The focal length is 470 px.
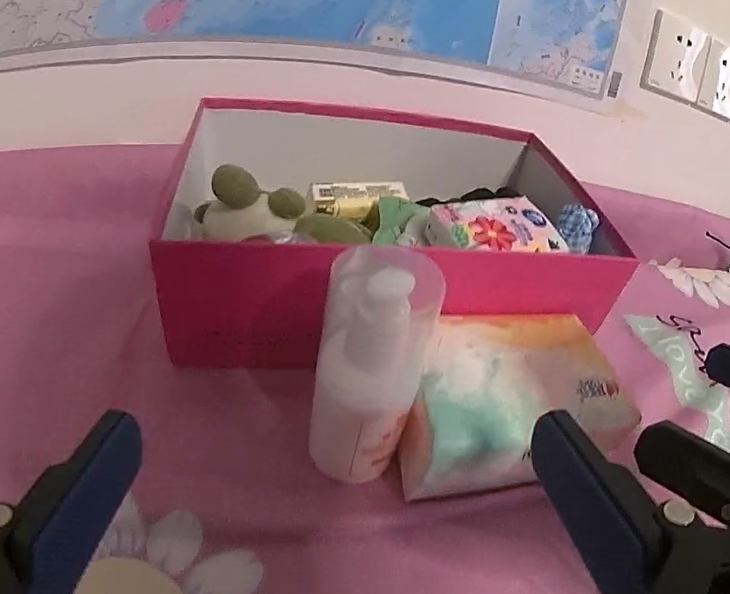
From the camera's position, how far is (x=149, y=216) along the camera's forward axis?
36.2 cm

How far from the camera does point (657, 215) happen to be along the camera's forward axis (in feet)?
1.522

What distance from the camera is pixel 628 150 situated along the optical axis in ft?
1.413

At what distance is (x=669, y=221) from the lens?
470 mm

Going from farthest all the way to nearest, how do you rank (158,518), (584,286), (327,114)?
(327,114) > (584,286) > (158,518)

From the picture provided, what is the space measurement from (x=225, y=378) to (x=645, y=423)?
0.923 ft

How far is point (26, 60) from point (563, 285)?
1.508ft

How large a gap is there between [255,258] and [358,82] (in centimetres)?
22.9

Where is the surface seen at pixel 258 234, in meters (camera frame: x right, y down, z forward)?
(-0.067, -0.039, 0.286)

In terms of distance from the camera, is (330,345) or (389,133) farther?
(389,133)

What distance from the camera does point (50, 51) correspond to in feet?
0.959

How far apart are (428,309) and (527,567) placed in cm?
14.3

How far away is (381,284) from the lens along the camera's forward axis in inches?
6.49

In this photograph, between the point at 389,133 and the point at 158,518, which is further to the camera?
the point at 389,133

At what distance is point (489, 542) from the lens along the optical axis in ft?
0.669

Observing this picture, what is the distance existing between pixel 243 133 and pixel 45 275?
7.53 inches

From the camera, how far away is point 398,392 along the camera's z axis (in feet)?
0.611

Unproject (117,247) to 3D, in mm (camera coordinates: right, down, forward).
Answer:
(-201, -40, 340)

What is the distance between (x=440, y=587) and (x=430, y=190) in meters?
0.316

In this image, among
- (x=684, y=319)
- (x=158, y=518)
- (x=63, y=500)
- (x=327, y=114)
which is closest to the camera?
(x=63, y=500)

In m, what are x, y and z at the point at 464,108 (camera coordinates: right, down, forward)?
(0.091, -0.168, 0.389)

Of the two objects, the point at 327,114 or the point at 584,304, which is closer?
the point at 584,304

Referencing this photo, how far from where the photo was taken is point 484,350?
227 millimetres
